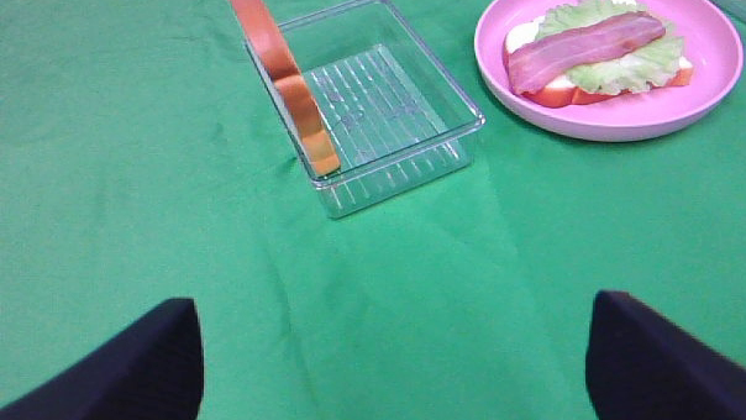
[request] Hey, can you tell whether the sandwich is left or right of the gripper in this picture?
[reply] right
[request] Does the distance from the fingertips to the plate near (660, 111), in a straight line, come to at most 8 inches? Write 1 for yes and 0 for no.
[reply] 0
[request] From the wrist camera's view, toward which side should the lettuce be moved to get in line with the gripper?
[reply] left
